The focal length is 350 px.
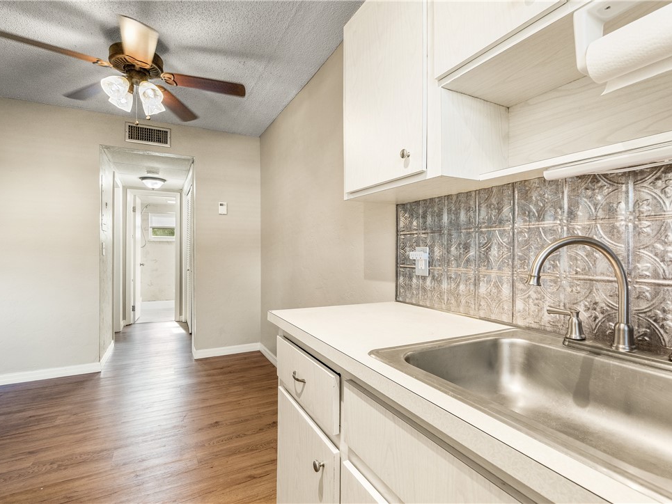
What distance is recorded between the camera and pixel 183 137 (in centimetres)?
362

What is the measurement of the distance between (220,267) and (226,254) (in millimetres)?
157

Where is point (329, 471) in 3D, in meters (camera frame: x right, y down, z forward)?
(-0.01, 0.57, 0.90)

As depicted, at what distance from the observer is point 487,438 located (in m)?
0.47

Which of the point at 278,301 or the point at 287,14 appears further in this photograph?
the point at 278,301

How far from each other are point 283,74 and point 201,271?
216 centimetres

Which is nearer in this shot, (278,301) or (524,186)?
(524,186)

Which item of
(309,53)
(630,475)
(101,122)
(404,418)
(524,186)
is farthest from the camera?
(101,122)

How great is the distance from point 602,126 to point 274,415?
7.69ft

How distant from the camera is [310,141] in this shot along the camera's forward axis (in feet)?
8.60

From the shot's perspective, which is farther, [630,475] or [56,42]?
[56,42]

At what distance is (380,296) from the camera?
1.79 m

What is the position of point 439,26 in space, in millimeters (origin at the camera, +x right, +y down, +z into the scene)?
(299, -653, 989)

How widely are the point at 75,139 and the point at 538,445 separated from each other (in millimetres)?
4005

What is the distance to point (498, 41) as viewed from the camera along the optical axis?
81 centimetres

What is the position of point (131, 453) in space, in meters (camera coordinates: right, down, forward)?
(-1.11, 1.10, 1.94)

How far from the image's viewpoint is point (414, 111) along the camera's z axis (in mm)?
1071

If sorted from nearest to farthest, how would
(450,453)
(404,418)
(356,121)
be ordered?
1. (450,453)
2. (404,418)
3. (356,121)

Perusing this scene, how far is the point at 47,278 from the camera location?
10.3 feet

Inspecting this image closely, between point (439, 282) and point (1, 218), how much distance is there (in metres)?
3.58

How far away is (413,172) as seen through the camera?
1.07 m

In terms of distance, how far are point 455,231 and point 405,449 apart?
2.89ft

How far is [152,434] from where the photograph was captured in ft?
7.04
